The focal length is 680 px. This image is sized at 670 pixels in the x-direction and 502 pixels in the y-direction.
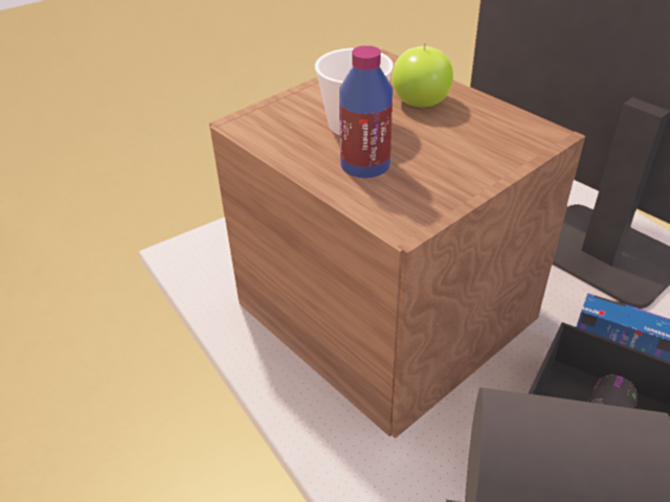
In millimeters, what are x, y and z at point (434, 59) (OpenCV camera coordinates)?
(122, -234, 822)

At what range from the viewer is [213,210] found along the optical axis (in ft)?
8.624

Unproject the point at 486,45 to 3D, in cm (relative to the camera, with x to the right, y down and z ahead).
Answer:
(24.5, -33.3, 109.2)

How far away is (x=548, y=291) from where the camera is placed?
1057 mm

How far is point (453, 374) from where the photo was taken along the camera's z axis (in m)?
0.892

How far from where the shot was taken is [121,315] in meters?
2.213

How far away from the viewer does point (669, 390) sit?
873 millimetres

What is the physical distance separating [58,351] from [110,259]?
0.432 metres

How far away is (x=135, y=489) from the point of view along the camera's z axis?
1741 millimetres

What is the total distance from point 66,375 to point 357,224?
1.623 meters

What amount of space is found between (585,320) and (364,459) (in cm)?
38.2

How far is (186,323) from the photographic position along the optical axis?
3.397 ft

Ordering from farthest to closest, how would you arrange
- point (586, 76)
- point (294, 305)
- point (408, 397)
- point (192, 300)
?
point (192, 300) > point (586, 76) > point (294, 305) > point (408, 397)

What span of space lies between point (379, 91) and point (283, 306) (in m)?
0.357

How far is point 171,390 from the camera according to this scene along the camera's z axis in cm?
197.8

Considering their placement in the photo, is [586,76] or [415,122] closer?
[415,122]

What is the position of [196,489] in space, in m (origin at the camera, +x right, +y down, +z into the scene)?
(-0.357, 0.616, 1.738)

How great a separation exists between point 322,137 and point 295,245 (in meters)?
0.135

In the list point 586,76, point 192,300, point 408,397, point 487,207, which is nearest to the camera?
point 487,207

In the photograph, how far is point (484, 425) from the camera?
0.311 meters

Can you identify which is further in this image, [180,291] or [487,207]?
[180,291]

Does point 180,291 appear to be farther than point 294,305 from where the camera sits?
Yes

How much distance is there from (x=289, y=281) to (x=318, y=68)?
27.1 centimetres
